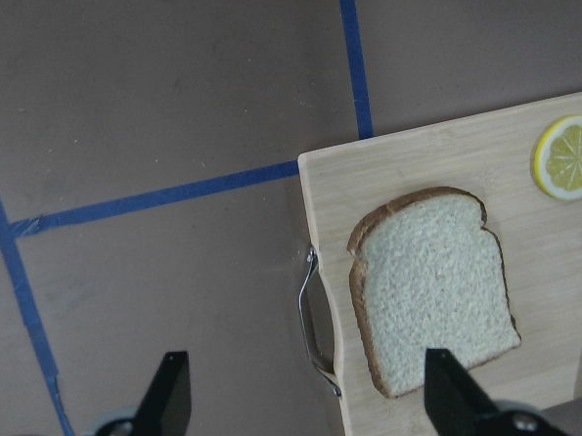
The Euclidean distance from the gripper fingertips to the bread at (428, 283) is 17.3 cm.
